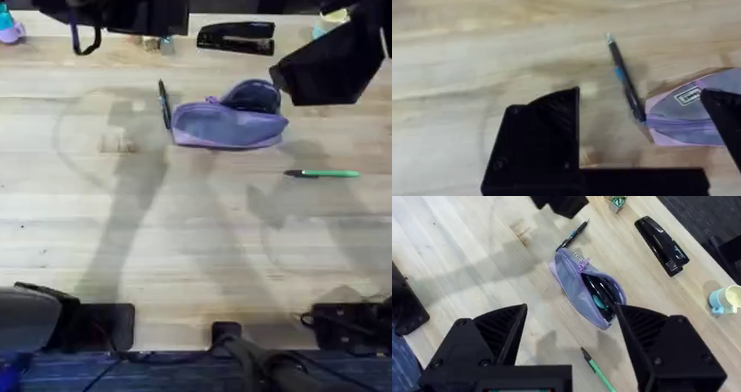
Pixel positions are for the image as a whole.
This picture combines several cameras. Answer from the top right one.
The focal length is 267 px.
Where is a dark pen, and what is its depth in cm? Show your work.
Location: (623, 79)
Endpoints: (606, 36), (644, 123)
Size in the image = √((644 - 606)² + (123 - 36)²) = 95 px
Actual size ≈ 14.4 cm
Distance = focal length × actual size / size in the image = 267 × 14.4 / 95 = 40.5 cm
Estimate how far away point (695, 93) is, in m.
0.353
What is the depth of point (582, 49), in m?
0.412
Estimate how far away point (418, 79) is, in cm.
40.2
